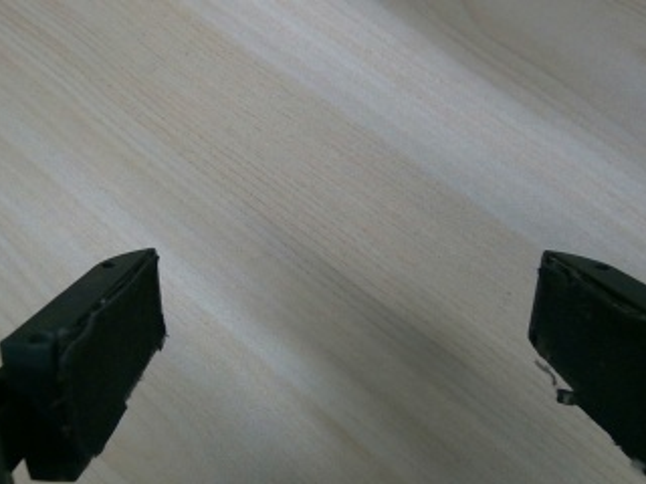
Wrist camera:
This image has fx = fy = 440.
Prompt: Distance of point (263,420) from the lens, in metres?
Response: Point (263,420) sits about 0.144 m away.

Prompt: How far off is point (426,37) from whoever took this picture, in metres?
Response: Around 0.151 m.

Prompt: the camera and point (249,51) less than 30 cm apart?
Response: yes

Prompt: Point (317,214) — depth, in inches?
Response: Point (317,214) sits about 5.9 in away.

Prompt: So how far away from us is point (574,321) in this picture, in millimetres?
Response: 81 mm.

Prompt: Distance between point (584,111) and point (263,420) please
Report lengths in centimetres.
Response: I'd say 14.4 cm.

